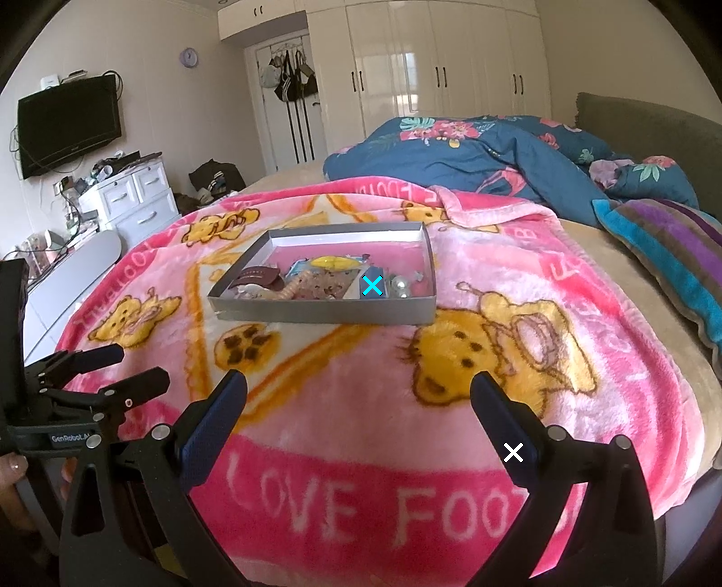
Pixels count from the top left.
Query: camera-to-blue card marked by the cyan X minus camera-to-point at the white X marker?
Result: 0.245 metres
